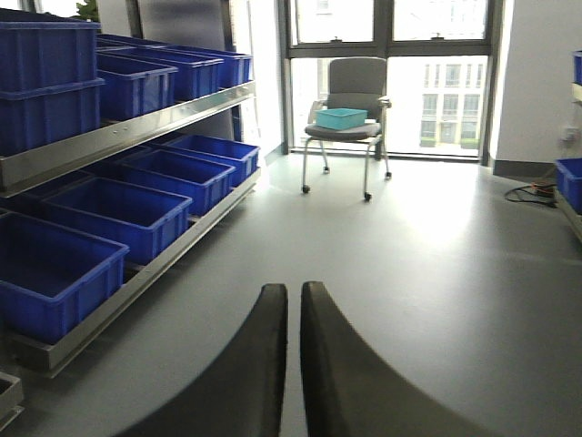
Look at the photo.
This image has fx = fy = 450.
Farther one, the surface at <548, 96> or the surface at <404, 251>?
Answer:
surface at <548, 96>
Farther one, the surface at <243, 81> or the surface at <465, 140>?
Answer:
surface at <465, 140>
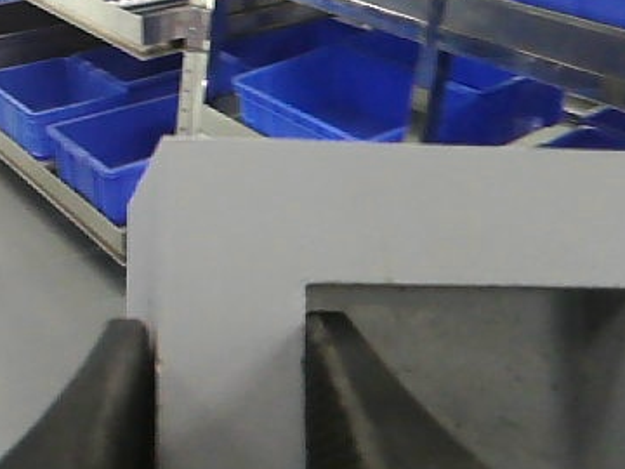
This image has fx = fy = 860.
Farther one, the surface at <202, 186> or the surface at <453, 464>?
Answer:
surface at <202, 186>
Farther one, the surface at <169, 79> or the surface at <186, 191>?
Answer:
surface at <169, 79>
